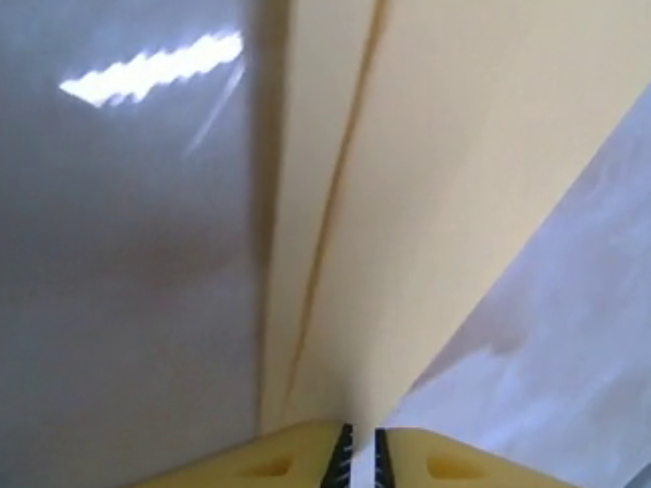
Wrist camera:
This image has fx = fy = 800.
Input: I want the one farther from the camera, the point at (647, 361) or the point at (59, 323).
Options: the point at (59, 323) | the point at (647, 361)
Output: the point at (647, 361)
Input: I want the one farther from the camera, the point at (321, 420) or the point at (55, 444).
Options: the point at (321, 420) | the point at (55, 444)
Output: the point at (321, 420)
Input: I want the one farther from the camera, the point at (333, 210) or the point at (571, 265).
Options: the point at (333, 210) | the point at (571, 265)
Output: the point at (571, 265)
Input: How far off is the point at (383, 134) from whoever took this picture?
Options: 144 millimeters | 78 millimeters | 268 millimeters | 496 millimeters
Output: 78 millimeters
